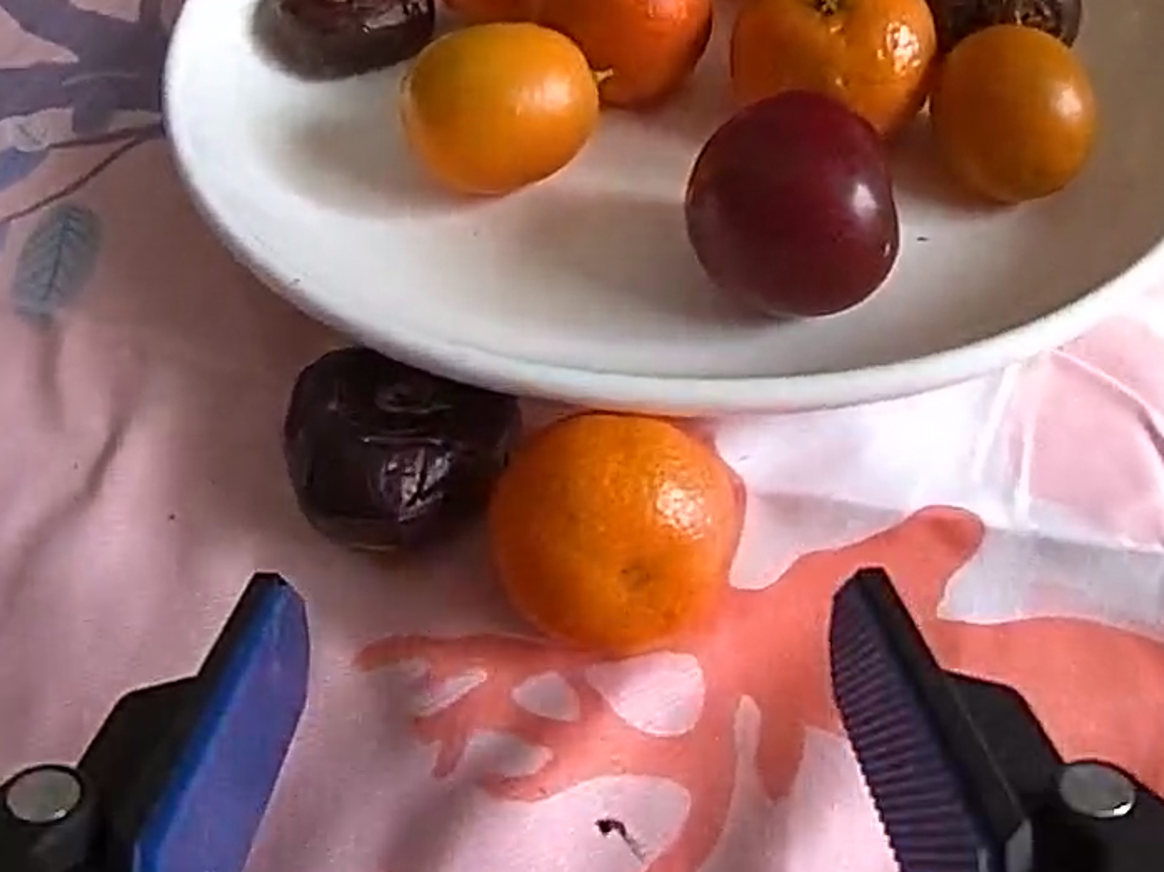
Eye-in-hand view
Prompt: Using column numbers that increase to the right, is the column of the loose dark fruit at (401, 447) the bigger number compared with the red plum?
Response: no

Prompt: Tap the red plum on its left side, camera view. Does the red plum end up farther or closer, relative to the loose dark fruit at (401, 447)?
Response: farther

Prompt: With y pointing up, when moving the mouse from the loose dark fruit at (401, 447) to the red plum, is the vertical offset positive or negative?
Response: positive

